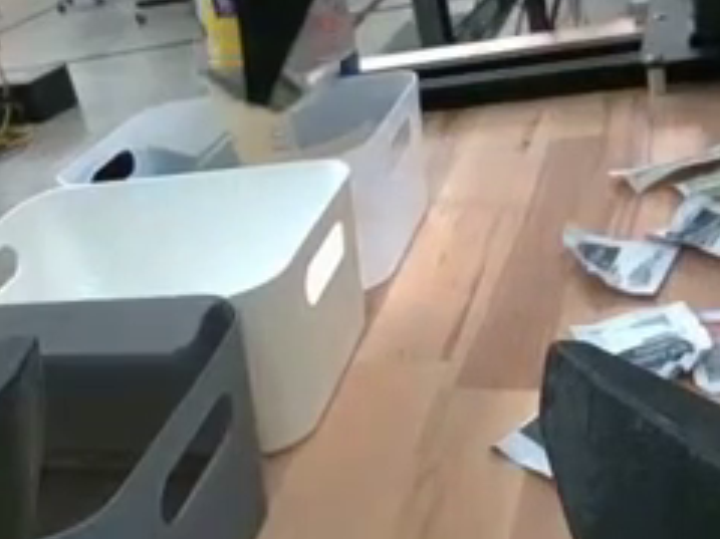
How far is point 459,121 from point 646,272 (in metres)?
0.291

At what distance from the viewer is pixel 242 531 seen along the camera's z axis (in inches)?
14.10

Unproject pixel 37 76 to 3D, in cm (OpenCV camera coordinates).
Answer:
(-152.4, -91.2, 442.9)

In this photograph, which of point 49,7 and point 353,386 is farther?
point 49,7

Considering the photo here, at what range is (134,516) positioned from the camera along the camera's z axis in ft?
0.913

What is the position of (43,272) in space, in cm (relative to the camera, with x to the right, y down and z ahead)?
(-17.8, 0.2, 53.2)

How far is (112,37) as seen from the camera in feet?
17.546

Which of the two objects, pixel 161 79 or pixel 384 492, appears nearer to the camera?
pixel 384 492

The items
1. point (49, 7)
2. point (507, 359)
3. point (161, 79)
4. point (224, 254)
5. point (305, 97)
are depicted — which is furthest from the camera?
point (49, 7)

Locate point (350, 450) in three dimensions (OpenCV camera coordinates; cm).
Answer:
(-0.5, 7.5, 41.3)

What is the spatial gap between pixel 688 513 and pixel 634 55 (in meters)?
0.704

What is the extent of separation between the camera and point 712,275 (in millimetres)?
481

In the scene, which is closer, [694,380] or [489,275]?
[694,380]

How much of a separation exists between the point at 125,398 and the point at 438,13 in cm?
162.7

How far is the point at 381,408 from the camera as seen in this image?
17.14 inches

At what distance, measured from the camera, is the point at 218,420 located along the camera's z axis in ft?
1.142

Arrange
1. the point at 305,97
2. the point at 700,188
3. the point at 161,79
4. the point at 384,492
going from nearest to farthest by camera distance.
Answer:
1. the point at 384,492
2. the point at 700,188
3. the point at 305,97
4. the point at 161,79

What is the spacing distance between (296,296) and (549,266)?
0.175 meters

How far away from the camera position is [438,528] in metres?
0.363

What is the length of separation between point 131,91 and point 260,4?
4132mm

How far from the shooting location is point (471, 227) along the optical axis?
1.912 ft

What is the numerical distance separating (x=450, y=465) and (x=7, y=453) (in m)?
0.319

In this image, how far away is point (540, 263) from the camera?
1.730ft
